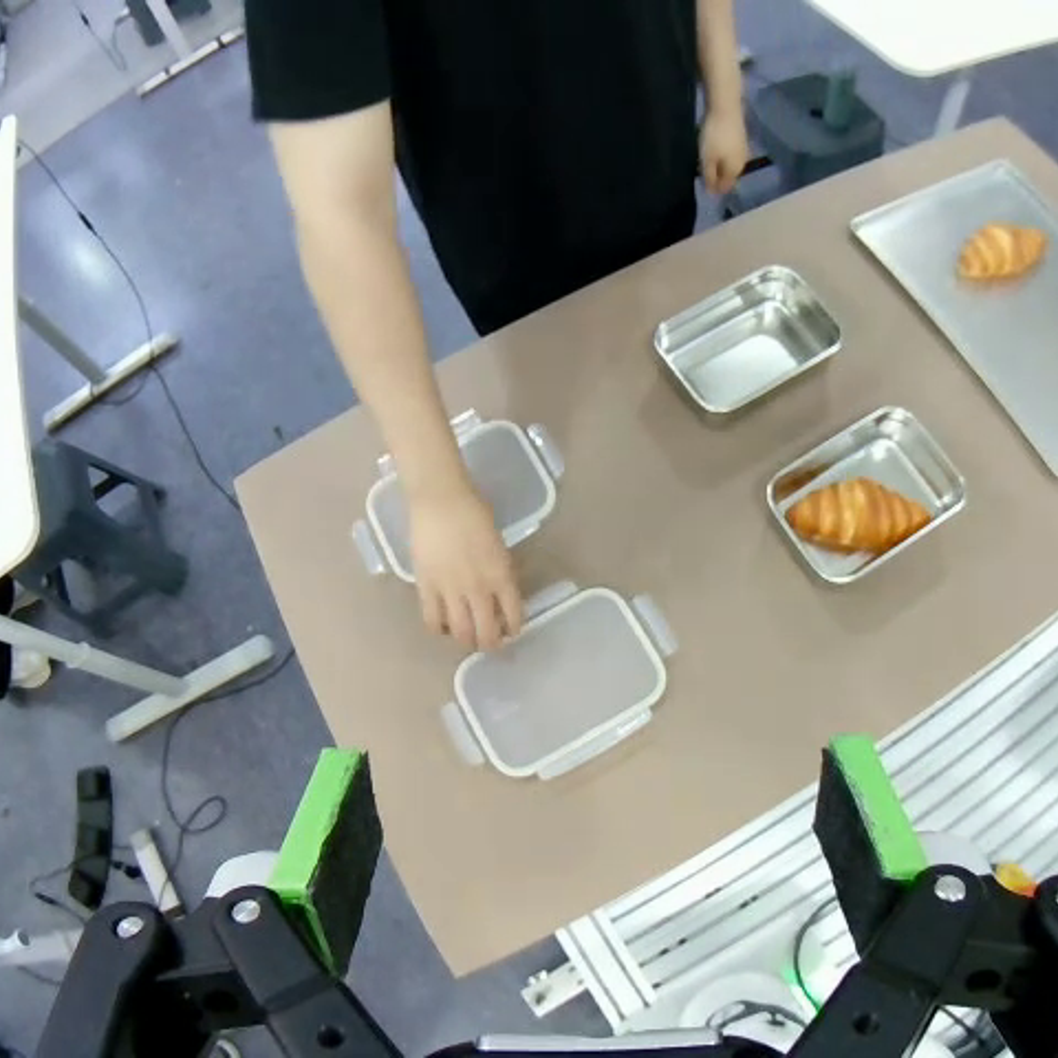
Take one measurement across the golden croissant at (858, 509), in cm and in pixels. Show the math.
Real size ≈ 7.2 cm
Opposite edges: (855, 552), (861, 480)
Size in pixels = sqrt((861 - 855)^2 + (552 - 480)^2) = 72 px
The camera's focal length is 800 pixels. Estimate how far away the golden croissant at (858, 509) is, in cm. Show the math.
Depth = focal length * real size / size in pixels = 800 * 7.2 / 72 = 80.0 cm
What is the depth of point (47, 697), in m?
1.755
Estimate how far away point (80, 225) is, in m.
2.284
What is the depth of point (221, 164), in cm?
230.2
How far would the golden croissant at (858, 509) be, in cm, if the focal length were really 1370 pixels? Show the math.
Depth = focal length * real size / size in pixels = 1370 * 7.2 / 72 = 137.0 cm
